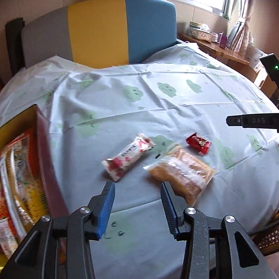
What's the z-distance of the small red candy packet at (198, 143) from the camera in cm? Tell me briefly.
The range from the camera to the small red candy packet at (198, 143) is 21.5 centimeters.

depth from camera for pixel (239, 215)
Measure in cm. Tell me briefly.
Seen from the camera, pixel (239, 215) lies at a depth of 14.7 centimeters.

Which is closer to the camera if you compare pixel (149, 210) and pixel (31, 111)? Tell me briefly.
Of pixel (149, 210) and pixel (31, 111), the lower depth value goes to pixel (149, 210).

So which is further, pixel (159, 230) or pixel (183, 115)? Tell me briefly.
Measured from the camera, the farther of pixel (159, 230) and pixel (183, 115) is pixel (183, 115).

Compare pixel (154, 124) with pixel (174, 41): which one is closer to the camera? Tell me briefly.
Of pixel (154, 124) and pixel (174, 41), the one in front from the camera's view is pixel (154, 124).

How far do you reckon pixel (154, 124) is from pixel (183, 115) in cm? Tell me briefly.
In the real scene, pixel (154, 124) and pixel (183, 115) are separated by 7.4 centimeters, point to point.

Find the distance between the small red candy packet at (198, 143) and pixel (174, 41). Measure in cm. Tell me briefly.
The distance from the small red candy packet at (198, 143) to pixel (174, 41) is 95.1 centimeters.

